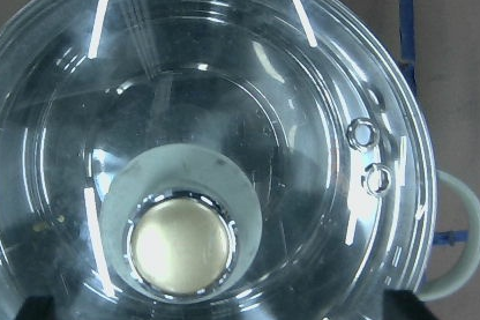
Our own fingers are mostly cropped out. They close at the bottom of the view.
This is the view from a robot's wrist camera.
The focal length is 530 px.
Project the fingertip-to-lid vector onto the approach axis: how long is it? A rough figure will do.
7 cm from the fingertips.
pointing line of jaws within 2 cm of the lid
no
